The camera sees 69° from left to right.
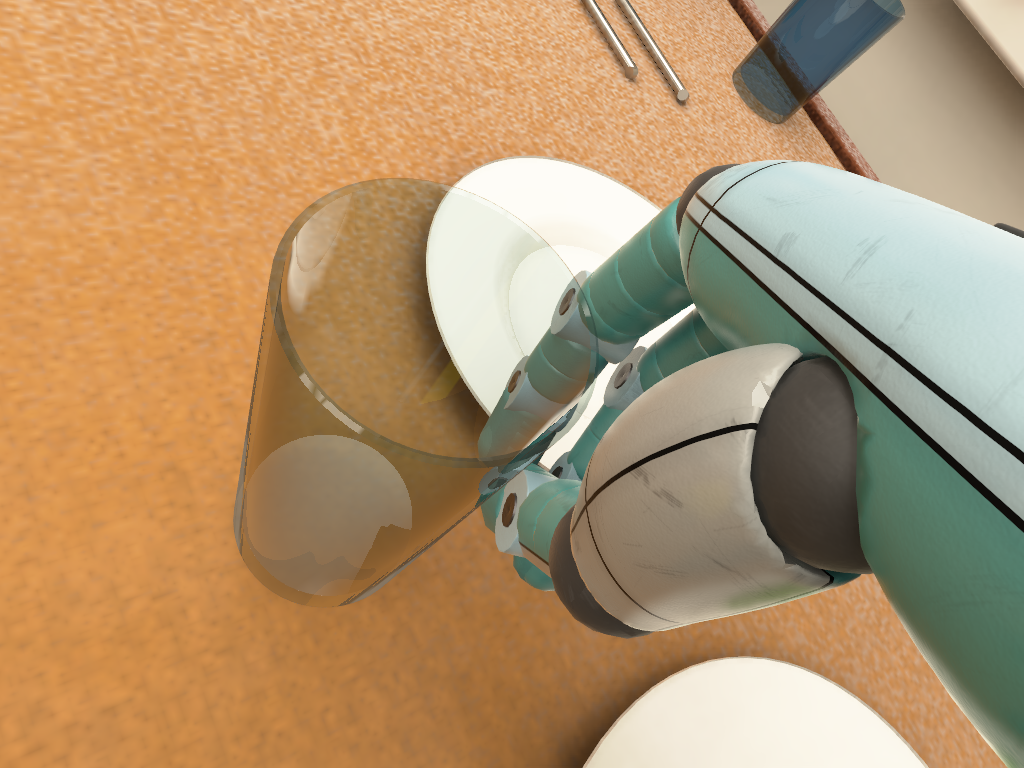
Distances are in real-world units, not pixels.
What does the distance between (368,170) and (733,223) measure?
0.264 meters

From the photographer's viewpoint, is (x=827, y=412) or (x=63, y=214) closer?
(x=827, y=412)

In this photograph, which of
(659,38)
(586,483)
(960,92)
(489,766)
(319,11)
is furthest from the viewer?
(960,92)

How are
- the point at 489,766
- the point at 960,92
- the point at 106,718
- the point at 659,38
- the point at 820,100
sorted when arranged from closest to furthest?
the point at 106,718
the point at 489,766
the point at 659,38
the point at 820,100
the point at 960,92

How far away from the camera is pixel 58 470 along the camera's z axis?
222 mm

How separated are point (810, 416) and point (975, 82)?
0.834 m

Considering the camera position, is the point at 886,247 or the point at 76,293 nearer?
the point at 886,247

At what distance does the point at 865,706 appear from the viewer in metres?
0.318

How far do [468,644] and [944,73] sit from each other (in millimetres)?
784

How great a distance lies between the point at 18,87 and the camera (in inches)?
10.87

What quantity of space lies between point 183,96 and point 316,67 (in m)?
0.074

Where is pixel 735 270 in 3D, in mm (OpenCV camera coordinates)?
(33, -17, 110)

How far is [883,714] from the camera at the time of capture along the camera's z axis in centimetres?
34.7

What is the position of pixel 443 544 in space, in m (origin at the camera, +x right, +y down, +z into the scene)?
(-0.025, 0.060, 0.275)

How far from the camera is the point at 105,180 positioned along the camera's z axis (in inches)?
10.86

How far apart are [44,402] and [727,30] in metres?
0.622

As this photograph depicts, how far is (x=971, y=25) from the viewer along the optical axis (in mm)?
726

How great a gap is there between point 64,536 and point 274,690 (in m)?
0.076

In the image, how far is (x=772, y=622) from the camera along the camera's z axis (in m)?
0.339

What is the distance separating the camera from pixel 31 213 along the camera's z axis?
0.256 meters

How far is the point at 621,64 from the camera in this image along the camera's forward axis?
51.9 cm

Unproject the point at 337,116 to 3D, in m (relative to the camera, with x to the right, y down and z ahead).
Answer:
(-0.084, -0.128, 0.354)
